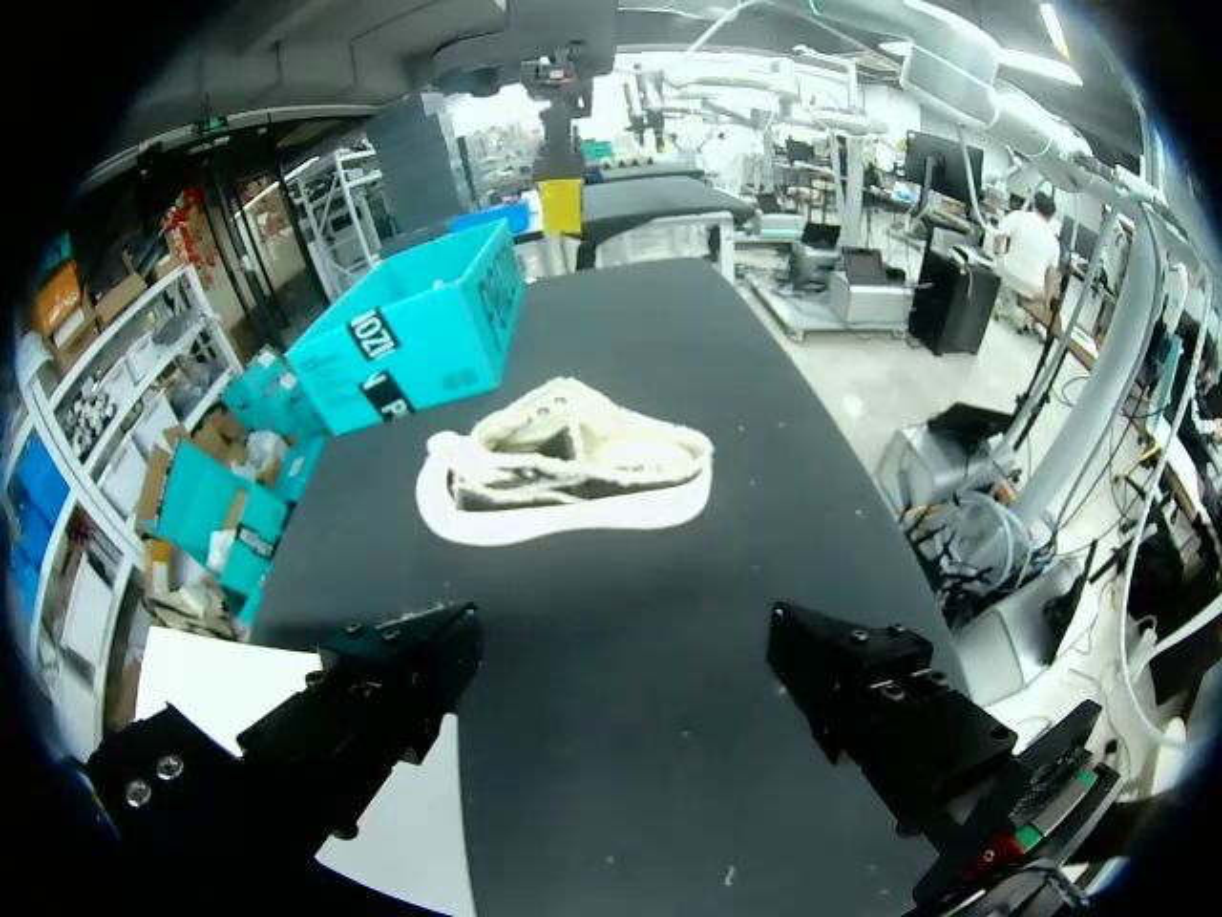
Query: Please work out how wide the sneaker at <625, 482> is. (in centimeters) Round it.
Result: 12 centimeters
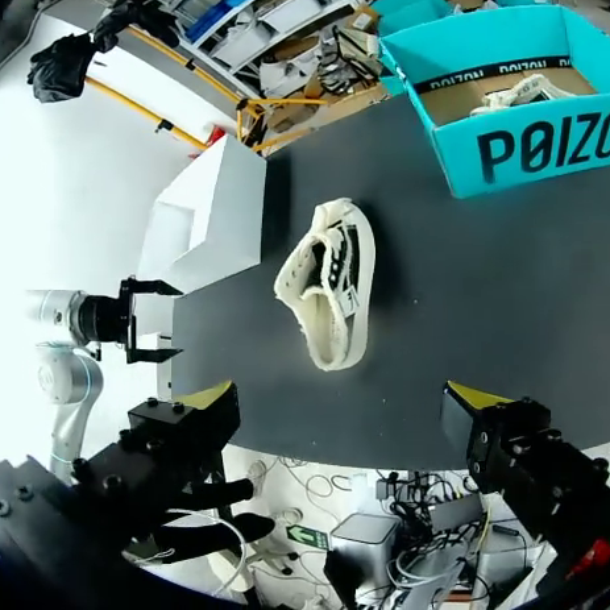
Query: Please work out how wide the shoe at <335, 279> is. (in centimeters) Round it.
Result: 13 centimeters
